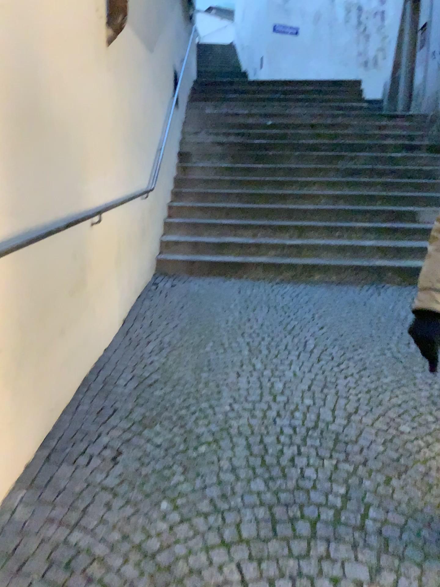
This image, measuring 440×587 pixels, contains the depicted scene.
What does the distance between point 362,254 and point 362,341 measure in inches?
77.3

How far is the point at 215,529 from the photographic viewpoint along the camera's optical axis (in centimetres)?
156

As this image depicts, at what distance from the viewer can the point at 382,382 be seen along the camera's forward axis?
103 inches

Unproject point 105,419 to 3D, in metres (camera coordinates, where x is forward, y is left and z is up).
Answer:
(2.15, 0.50, -0.59)

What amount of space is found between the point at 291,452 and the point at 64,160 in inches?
60.8

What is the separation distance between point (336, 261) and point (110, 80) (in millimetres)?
2882

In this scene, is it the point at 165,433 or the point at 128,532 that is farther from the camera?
the point at 165,433

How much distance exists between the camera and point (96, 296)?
2.64 metres

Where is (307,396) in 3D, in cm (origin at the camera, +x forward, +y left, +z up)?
(245, -44, -55)

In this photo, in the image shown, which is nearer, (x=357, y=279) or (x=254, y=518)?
(x=254, y=518)

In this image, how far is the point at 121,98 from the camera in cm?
301

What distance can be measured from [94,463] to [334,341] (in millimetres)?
1820

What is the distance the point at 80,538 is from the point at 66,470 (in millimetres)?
363

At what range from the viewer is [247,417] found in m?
2.25

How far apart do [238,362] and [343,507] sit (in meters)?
1.22

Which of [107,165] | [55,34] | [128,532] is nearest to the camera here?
[128,532]

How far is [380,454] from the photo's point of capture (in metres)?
2.00

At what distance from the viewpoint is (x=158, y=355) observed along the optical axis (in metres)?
2.85

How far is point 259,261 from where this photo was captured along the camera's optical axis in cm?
480

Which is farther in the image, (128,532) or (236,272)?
(236,272)

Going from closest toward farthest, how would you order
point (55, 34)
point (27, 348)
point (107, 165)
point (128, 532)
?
point (128, 532)
point (27, 348)
point (55, 34)
point (107, 165)

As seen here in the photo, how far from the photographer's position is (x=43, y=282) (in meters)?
1.89

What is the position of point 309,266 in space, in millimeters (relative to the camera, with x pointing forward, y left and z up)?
(4781, -886, 207)
